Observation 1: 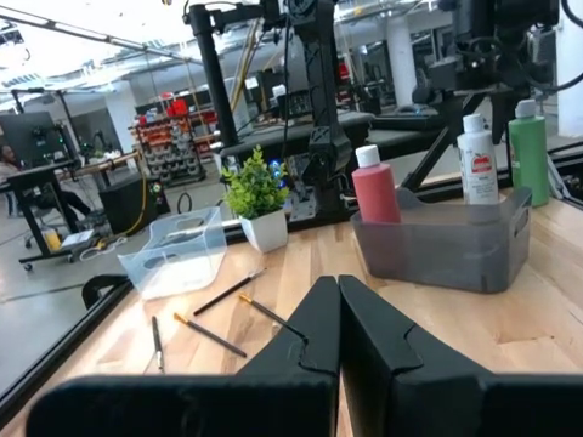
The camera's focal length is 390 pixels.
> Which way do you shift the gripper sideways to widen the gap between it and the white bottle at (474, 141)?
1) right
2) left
2) left
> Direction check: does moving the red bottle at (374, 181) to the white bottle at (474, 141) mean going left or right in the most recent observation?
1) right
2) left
1) right
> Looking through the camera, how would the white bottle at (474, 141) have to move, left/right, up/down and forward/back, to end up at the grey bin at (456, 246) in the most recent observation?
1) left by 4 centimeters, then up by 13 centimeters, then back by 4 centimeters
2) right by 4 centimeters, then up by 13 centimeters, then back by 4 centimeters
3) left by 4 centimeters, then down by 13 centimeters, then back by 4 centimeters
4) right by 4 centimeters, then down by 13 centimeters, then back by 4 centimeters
3) left by 4 centimeters, then down by 13 centimeters, then back by 4 centimeters
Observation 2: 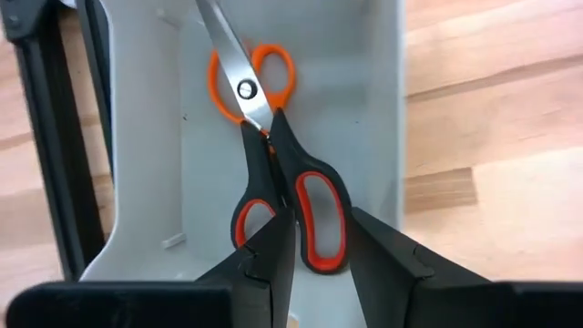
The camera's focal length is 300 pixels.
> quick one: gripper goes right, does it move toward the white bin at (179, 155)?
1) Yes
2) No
2) No
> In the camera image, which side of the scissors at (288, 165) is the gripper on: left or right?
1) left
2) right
2) right
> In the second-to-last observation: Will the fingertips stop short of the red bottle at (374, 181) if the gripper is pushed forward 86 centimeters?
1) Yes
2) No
2) No
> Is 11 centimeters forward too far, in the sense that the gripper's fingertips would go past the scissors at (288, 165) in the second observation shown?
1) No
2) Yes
2) Yes
